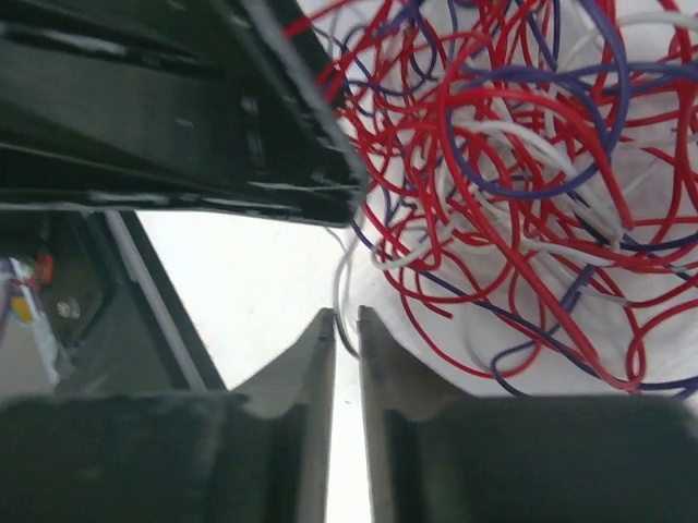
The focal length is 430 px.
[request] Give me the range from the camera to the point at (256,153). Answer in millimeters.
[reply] 73 millimeters
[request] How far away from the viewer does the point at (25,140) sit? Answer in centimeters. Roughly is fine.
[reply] 6 centimeters
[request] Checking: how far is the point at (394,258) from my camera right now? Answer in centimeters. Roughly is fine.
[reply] 17 centimeters
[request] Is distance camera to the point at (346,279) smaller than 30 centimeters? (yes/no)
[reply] yes
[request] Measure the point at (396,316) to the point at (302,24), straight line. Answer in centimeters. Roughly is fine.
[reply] 11 centimeters
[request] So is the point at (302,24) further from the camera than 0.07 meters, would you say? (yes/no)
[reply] yes
